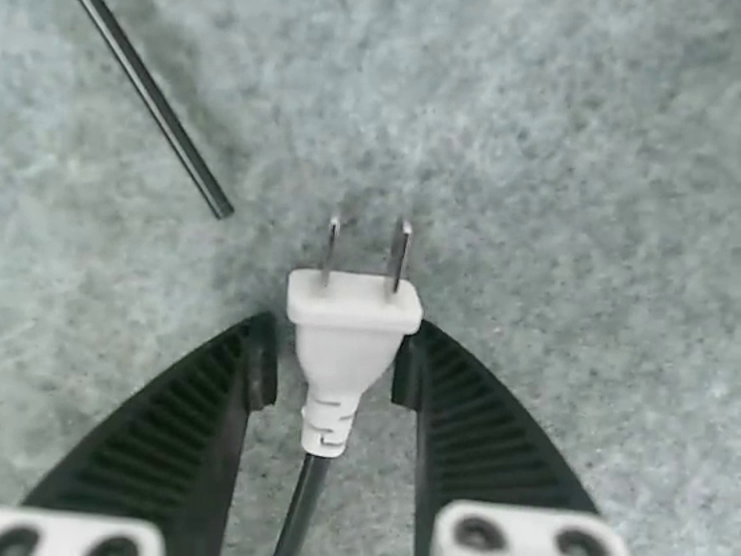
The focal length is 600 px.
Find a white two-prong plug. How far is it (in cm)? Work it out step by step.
Pixel: (355, 319)
Edges: (296, 341), (417, 328)
Size in the image = √((417 − 296)² + (341 − 328)²) = 122 px
True size ≈ 2.2 cm
Distance = focal length × true size ÷ size in the image = 600 × 2.2 ÷ 122 = 10.8 cm
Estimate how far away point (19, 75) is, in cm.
10.5
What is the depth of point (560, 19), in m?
0.109
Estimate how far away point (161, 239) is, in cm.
11.7
